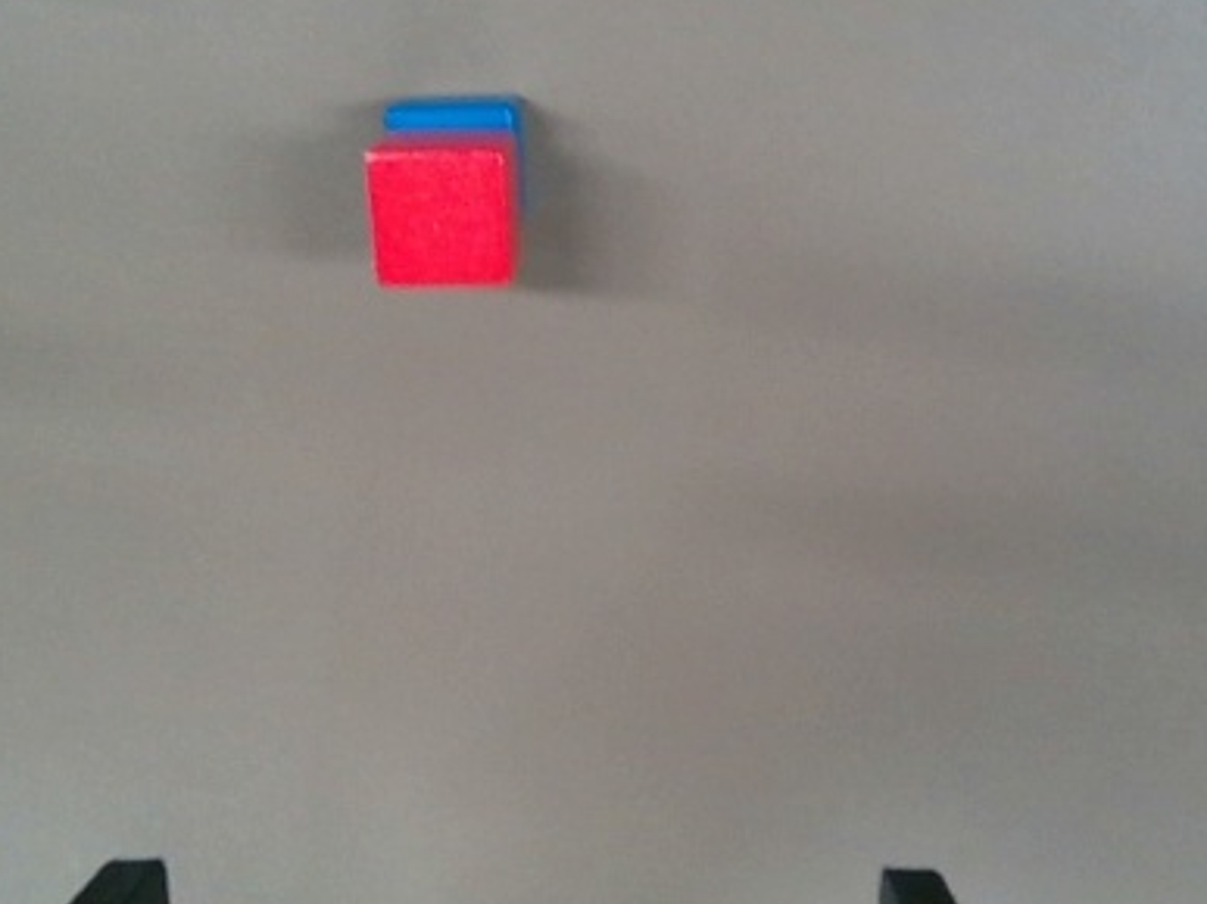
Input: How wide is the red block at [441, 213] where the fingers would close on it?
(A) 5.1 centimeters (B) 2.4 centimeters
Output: (A) 5.1 centimeters
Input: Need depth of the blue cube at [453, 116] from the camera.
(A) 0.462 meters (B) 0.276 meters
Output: (A) 0.462 meters
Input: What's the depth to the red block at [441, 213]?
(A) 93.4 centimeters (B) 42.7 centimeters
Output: (B) 42.7 centimeters
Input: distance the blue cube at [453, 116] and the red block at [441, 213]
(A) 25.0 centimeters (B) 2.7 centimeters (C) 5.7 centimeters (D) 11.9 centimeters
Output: (C) 5.7 centimeters
